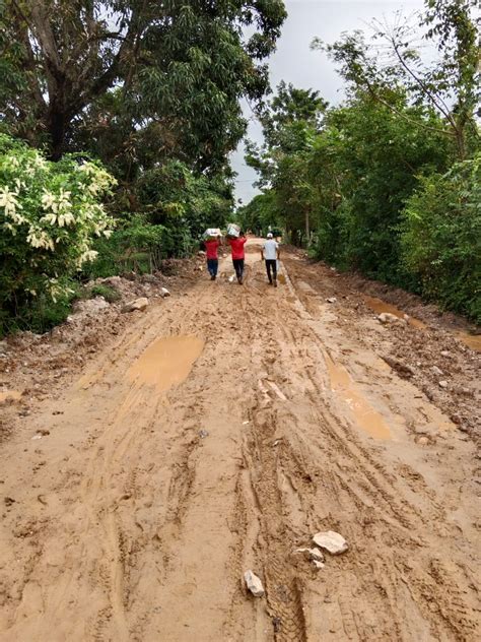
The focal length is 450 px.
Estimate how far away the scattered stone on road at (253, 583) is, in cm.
261.5
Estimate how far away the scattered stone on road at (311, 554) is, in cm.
283.2
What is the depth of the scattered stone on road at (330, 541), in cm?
292.6
